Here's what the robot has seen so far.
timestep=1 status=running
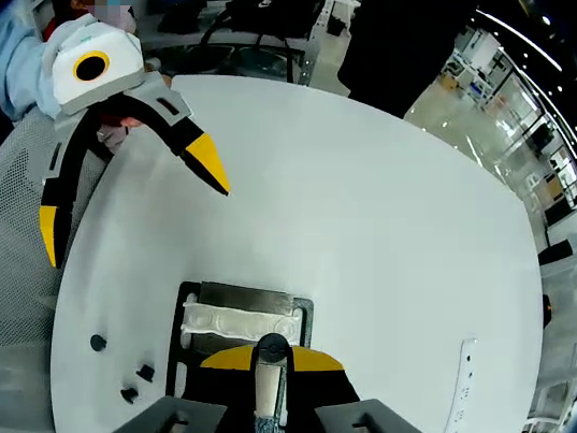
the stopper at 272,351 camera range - 110 mm.
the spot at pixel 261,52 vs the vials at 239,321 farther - The spot at pixel 261,52.
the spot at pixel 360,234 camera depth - 273 mm.
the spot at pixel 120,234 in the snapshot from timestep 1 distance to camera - 213 mm.
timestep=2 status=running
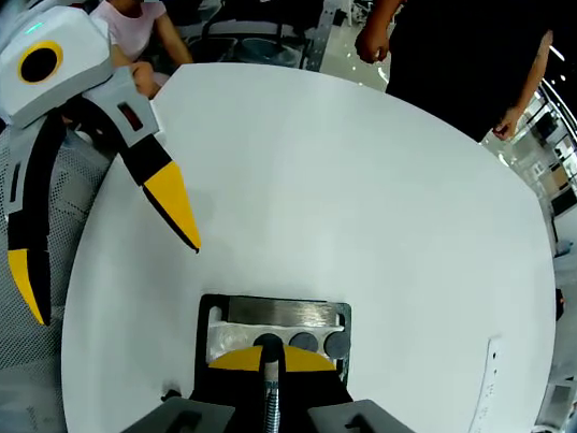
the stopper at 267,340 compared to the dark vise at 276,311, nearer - The stopper.
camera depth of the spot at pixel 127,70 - 98 mm.
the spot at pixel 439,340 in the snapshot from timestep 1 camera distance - 229 mm.
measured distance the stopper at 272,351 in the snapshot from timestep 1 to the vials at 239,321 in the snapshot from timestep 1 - 56 mm.
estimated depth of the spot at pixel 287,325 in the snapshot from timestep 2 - 146 mm.
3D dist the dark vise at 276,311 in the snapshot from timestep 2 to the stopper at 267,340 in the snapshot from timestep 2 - 35 mm.
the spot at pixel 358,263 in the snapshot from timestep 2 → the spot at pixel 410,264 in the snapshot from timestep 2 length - 72 mm.
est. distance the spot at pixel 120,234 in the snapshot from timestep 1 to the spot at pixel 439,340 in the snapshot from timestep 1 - 437 mm.
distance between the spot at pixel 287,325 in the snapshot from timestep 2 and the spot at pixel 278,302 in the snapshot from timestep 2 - 18 mm.
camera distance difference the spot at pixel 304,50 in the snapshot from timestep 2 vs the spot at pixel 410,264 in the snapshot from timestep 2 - 499 mm.
